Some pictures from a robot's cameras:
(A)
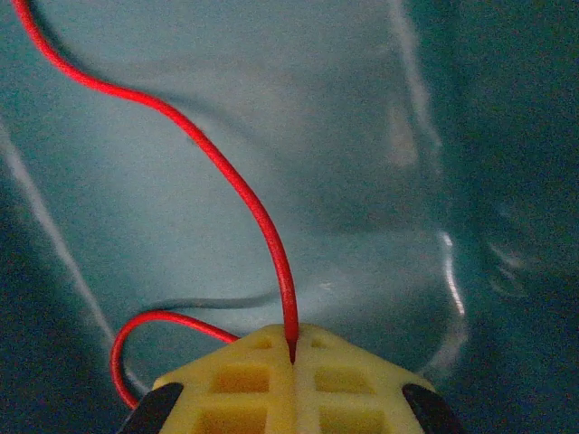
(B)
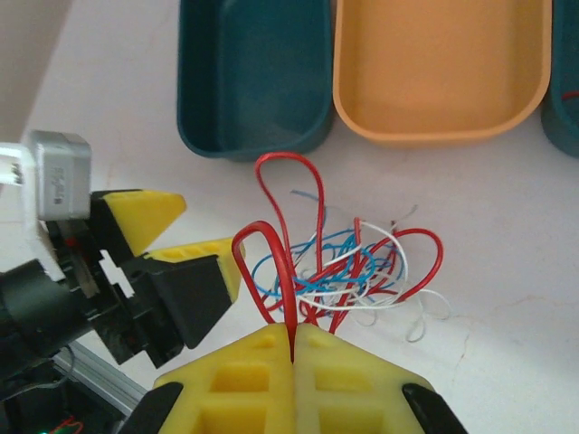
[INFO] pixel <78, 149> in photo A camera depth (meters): 0.116
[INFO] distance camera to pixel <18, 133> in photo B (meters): 0.589
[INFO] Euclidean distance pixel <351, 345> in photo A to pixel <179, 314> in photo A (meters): 0.075
